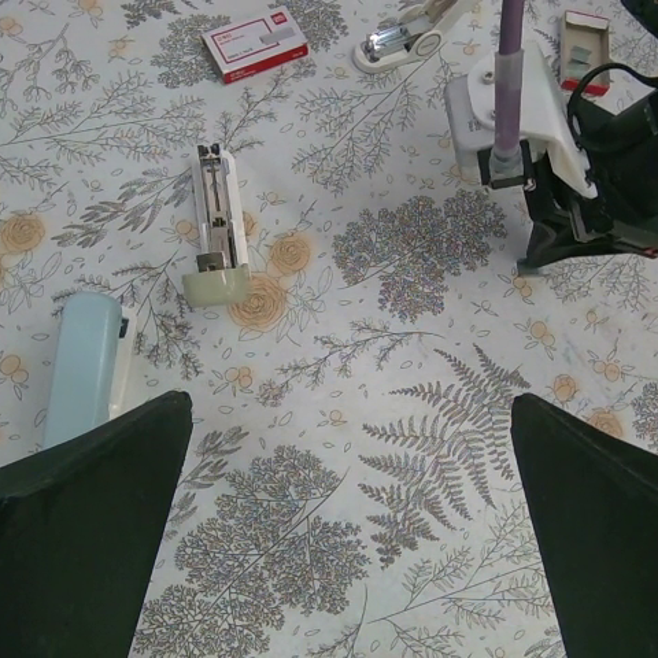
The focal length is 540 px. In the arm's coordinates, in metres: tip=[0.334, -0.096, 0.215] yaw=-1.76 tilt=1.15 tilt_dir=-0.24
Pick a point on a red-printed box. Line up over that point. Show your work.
Red-printed box: at (250, 47)
Where the gripper would land: (313, 448)
Offset right in the image: about -0.056 m
Offset up in the image: about 0.283 m
Image right, in the arm's axes = (cos(yaw), sin(yaw)) = (cos(-1.76), sin(-1.76)) = (-0.188, -0.982)
Image up, in the arm's axes = (-sin(yaw), cos(yaw)) = (0.982, -0.188)
Move = offset right * image right + offset up * image up = -0.056 * (-0.188, -0.982) + 0.283 * (0.982, -0.188) = (0.288, 0.002) m
New position = tip + move = (0.334, -0.096) + (0.288, 0.002) = (0.622, -0.094) m
Distance to move = sqrt(0.288^2 + 0.002^2) = 0.288 m
Lined up before the move (within 0.02 m)? 0.288 >= 0.02, so no
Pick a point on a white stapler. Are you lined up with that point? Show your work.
White stapler: at (414, 40)
Where the gripper would land: (313, 448)
Offset right in the image: about 0.065 m
Offset up in the image: about 0.299 m
Image right, in the arm's axes = (cos(yaw), sin(yaw)) = (cos(-1.76), sin(-1.76)) = (-0.188, -0.982)
Image up, in the arm's axes = (-sin(yaw), cos(yaw)) = (0.982, -0.188)
Move = offset right * image right + offset up * image up = 0.065 * (-0.188, -0.982) + 0.299 * (0.982, -0.188) = (0.281, -0.120) m
New position = tip + move = (0.334, -0.096) + (0.281, -0.120) = (0.615, -0.216) m
Distance to move = sqrt(0.281^2 + (-0.120)^2) = 0.306 m
Lined up (within 0.02 m)? 0.306 >= 0.02, so no
